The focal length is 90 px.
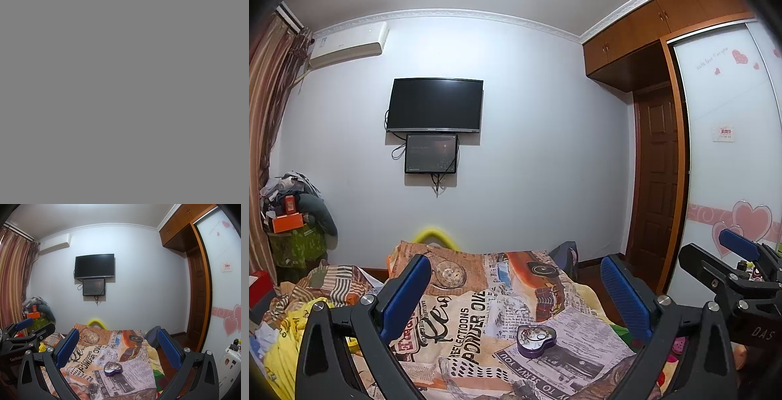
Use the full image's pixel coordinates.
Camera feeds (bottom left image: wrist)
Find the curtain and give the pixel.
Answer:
(12, 279)

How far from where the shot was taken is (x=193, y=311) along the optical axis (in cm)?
154.5

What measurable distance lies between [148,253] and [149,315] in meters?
1.225

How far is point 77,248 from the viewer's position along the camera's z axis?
1.510 metres

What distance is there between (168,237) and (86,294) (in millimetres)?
1929

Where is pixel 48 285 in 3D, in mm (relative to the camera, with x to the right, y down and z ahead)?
(-1441, -387, 1544)

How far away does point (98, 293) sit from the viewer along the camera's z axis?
1.550 metres

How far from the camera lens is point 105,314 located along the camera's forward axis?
1664 mm

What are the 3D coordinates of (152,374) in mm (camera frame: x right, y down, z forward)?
(184, 367, 354)

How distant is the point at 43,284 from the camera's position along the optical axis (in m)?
1.529

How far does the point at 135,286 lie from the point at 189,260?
1.507m

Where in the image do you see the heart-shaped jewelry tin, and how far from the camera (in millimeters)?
[113, 368], 414 millimeters

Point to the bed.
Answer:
(135, 377)

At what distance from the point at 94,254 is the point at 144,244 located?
1.027m

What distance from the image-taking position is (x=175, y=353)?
7.5 centimetres

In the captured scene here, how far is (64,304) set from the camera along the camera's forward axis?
5.269 feet

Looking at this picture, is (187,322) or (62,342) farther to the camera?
(187,322)

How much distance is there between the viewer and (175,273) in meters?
1.655

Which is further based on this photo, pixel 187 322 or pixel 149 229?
pixel 187 322
